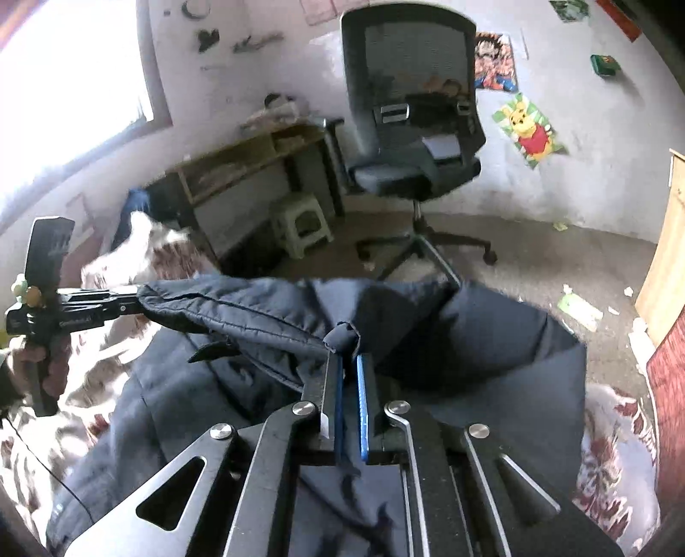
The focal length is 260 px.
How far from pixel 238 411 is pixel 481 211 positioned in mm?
1656

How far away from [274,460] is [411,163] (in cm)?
74.8

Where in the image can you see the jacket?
(492, 334)

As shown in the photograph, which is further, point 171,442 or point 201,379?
point 201,379

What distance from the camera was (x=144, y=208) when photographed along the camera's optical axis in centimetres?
63.3

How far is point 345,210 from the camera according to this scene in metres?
1.83

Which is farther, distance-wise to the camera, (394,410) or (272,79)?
(272,79)

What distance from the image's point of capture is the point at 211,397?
0.22 meters

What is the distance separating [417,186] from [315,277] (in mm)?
718

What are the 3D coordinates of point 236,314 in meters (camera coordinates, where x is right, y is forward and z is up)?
(-0.071, 0.164, -0.017)

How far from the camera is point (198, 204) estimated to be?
775 mm

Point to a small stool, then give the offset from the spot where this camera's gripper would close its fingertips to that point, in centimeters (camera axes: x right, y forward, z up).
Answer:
[304,223], offset (-22.9, 131.3, 40.8)

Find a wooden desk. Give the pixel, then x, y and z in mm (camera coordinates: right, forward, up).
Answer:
(239,166), at (-433, 945, 505)

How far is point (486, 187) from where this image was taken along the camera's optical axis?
1325 millimetres

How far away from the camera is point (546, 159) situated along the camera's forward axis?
1031 mm

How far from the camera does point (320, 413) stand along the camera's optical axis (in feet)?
0.26

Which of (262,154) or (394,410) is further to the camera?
(262,154)

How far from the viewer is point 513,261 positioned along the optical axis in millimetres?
1056

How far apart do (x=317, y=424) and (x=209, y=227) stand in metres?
1.42

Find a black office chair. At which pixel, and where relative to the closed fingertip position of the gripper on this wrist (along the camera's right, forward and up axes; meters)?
[411, 128], offset (0.183, 0.485, 0.479)

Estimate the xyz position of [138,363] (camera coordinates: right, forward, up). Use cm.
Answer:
(-29.2, 27.8, -10.5)
